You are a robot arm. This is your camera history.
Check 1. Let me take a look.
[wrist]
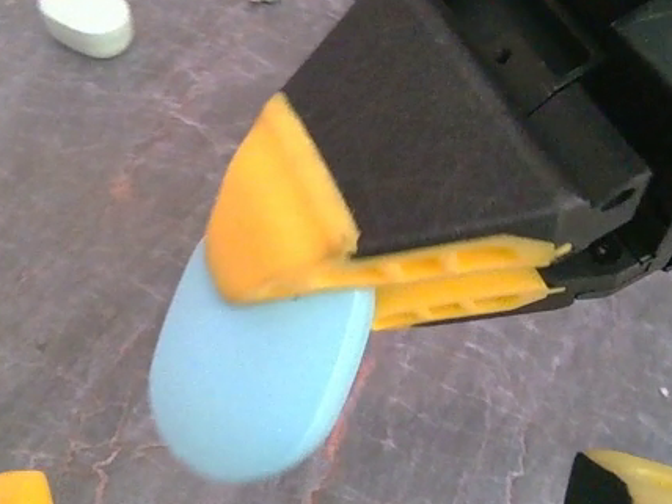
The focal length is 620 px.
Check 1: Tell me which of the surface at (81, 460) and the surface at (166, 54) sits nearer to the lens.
The surface at (81, 460).
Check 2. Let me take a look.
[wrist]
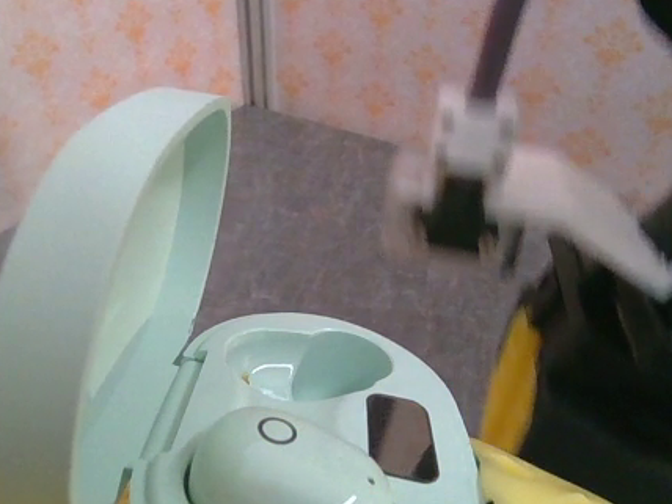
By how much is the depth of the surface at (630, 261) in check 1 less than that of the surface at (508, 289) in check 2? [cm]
45.7 cm.
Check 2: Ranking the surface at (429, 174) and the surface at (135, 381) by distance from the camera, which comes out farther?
The surface at (429, 174).
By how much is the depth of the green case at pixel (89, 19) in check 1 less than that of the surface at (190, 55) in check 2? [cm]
46.7 cm.
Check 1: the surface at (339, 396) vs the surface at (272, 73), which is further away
The surface at (272, 73).
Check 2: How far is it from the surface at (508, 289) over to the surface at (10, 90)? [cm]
54.3 cm.
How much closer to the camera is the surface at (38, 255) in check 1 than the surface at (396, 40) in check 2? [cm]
50.0 cm.
